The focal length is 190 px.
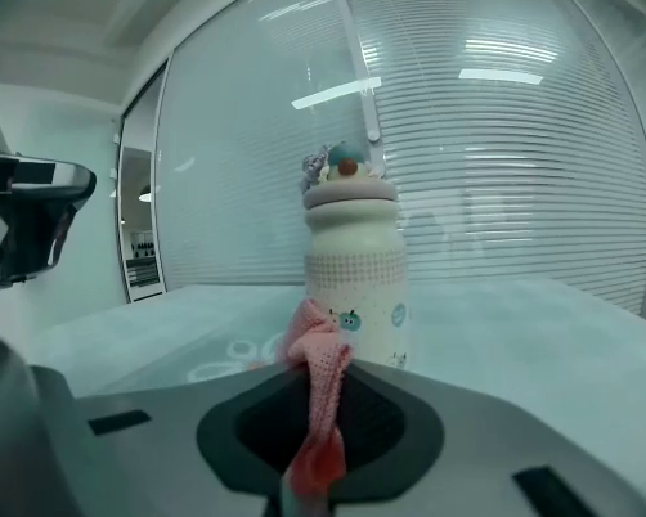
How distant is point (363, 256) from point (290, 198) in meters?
0.51

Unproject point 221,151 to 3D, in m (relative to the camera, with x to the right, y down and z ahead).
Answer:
(-0.383, -0.409, 0.636)

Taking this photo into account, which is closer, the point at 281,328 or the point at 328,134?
the point at 281,328

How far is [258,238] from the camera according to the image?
2.055 feet

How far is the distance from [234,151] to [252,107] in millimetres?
172

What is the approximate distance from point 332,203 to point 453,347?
8.41 inches

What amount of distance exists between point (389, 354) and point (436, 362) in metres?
0.09

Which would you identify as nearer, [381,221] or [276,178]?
[381,221]

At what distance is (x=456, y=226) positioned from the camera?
1.364 ft

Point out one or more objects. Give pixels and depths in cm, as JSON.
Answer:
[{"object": "pink cloth", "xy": [323, 383], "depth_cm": 8.6}]

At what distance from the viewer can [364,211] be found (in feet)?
0.36

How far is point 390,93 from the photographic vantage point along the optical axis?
1.373ft

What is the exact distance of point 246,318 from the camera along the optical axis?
1.142 ft

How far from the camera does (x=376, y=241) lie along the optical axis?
0.369 feet

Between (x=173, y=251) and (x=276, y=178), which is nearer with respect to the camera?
(x=276, y=178)

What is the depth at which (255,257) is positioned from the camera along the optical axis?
2.101 ft

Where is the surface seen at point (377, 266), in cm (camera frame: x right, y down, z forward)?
(3.2, 0.5, 11.2)

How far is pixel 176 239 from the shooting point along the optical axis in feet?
2.59
